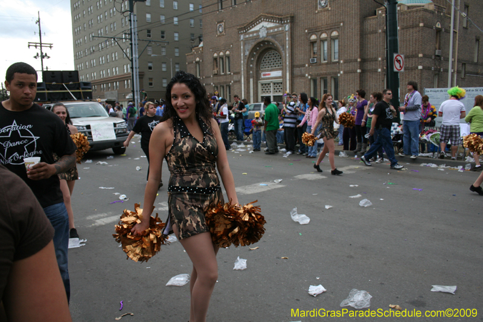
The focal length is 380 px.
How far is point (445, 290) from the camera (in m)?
3.568
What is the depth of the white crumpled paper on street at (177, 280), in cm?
391.8
